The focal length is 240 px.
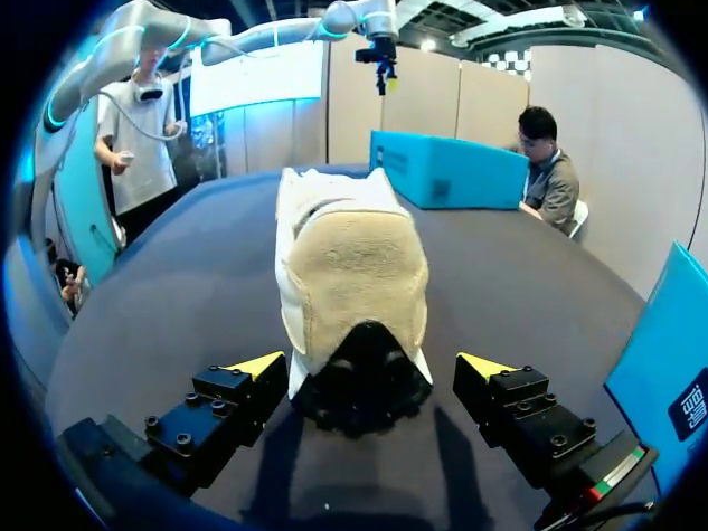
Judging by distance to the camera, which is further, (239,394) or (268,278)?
(268,278)

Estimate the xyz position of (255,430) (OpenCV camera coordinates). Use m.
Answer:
(-0.043, 0.069, 0.075)

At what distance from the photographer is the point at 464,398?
3.54 inches

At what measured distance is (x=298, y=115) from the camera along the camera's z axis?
5.219 ft

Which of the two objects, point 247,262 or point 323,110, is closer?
point 247,262

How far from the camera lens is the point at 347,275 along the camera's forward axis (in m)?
0.08

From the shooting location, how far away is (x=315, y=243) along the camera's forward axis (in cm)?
8.0

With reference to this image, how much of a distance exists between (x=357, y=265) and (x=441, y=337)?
0.13 metres

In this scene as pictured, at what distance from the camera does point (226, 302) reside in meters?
0.21

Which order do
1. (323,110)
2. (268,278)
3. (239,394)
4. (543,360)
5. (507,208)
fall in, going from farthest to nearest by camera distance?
(323,110) > (507,208) > (268,278) > (543,360) > (239,394)

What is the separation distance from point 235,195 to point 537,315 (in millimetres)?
675

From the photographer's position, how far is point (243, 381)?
0.251 feet

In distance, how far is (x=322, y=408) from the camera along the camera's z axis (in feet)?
0.38

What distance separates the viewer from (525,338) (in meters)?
0.17

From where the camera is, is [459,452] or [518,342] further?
[518,342]

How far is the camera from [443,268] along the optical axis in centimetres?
26.0

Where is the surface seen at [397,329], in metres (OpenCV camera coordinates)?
(0.016, 0.024, 0.087)

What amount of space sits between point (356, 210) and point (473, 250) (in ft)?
0.90

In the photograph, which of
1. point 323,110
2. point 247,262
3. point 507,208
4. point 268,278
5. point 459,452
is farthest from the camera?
point 323,110

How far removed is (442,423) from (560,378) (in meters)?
0.12

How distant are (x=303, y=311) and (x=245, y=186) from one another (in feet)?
2.26

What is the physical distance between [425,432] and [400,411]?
0.02m

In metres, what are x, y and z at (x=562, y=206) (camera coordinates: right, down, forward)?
(0.916, -0.276, 0.718)
